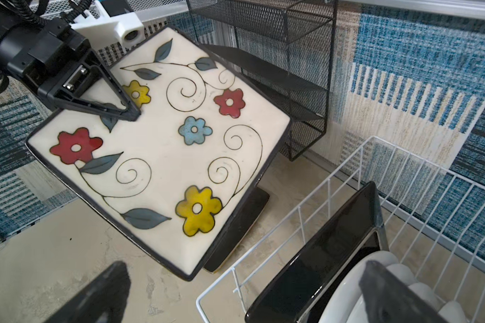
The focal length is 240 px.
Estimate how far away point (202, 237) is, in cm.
24.6
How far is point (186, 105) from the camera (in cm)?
30.0
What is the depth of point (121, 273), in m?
0.091
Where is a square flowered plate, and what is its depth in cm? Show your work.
Pixel: (165, 173)
Edges: (103, 216), (226, 67)
Size in pixels = √((226 - 103)² + (216 - 67)²) = 193 px
Actual size ≈ 21.8 cm
Depth = focal length · actual size / size in pixels = 240 · 21.8 / 193 = 27.1 cm
